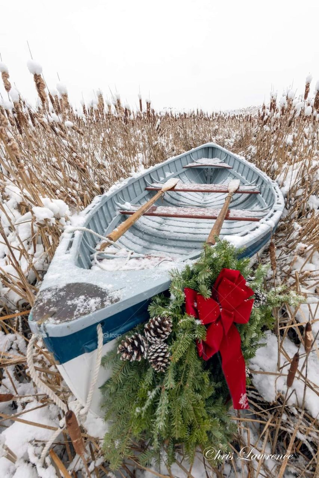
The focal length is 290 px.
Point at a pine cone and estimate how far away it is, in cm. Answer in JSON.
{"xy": [133, 348], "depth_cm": 82.6}
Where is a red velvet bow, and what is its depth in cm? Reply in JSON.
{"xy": [224, 327], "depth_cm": 82.9}
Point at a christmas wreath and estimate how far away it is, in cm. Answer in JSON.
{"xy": [188, 359], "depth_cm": 83.2}
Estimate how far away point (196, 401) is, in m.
0.830
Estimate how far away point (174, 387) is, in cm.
79.2
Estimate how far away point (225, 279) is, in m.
0.838
